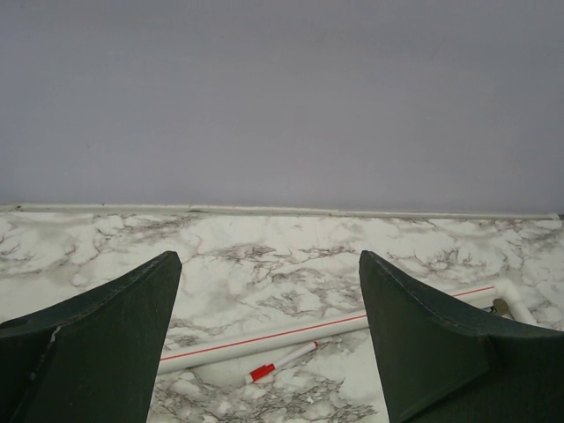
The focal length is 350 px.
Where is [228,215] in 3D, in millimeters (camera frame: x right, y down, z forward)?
(-99, -1, 611)

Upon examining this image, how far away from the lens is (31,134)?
1.507ft

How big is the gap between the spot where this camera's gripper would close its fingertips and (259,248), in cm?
43.3

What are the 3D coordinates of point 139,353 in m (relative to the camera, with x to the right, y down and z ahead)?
(-0.045, 0.043, 0.107)

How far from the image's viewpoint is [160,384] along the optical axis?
43.3cm

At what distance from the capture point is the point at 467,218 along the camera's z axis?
0.71 metres

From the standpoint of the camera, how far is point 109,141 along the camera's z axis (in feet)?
1.59

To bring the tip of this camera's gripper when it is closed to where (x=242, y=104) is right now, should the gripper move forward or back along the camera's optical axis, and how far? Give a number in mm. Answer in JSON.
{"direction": "forward", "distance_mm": 306}

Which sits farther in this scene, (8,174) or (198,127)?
(8,174)

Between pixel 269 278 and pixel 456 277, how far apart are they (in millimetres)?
339

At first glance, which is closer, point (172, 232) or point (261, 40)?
point (261, 40)

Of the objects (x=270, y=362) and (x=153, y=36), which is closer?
(x=153, y=36)

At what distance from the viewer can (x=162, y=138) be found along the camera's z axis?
0.49m

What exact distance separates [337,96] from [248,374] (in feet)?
1.27

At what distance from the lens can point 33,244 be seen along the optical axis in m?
0.52

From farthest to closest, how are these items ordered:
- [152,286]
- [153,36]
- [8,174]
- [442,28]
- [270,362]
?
[8,174] > [270,362] > [442,28] > [153,36] > [152,286]

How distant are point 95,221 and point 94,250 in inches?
2.22

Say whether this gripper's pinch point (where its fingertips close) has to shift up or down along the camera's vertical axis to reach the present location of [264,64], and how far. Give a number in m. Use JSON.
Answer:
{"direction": "up", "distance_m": 0.200}

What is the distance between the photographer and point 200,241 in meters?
0.57

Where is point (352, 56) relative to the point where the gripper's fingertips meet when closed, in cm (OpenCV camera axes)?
(8.8, -21.0, 26.5)

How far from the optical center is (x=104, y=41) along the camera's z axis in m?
0.37

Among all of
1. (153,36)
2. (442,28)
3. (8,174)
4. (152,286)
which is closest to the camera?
(152,286)

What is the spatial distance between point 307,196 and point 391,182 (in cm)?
15.4

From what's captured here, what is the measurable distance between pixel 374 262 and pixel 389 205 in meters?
0.58

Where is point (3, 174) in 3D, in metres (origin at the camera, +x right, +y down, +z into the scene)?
(-0.421, -0.061, 0.511)

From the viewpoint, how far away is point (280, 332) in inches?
19.30

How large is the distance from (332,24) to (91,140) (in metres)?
0.35
